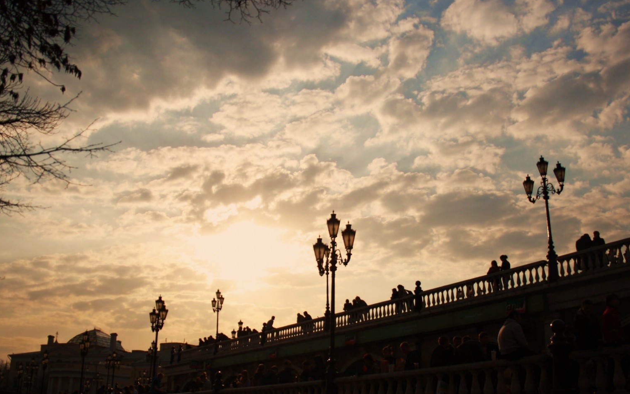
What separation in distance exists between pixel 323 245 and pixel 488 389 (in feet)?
33.7

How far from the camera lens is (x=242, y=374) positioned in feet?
67.0

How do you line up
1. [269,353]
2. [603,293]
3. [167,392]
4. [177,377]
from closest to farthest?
[603,293]
[167,392]
[269,353]
[177,377]

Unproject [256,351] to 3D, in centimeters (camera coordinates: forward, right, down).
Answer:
(3555, -342, 907)

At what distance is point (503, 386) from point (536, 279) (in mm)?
10972

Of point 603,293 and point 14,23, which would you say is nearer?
point 14,23

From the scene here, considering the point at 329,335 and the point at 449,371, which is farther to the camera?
the point at 329,335

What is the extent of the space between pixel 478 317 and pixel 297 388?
815 centimetres

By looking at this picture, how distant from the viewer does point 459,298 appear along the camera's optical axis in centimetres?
2247

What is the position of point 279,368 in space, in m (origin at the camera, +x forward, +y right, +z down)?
(33.17, -1.96, 9.37)

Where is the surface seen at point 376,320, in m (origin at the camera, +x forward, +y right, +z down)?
(26.03, 2.64, 5.30)

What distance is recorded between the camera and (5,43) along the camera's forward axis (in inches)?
360

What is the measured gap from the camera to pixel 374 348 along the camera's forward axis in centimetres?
2620

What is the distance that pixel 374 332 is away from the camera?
2595 centimetres

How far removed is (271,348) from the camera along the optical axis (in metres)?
33.8

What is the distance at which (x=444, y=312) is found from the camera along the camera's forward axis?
888 inches

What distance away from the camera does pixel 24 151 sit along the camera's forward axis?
9998 mm

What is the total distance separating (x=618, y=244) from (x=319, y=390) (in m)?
10.1

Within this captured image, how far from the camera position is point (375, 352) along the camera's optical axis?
26.3 metres

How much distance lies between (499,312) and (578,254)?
3209mm

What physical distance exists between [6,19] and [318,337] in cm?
2322

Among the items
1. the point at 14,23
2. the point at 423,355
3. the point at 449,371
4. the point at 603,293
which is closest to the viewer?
the point at 14,23
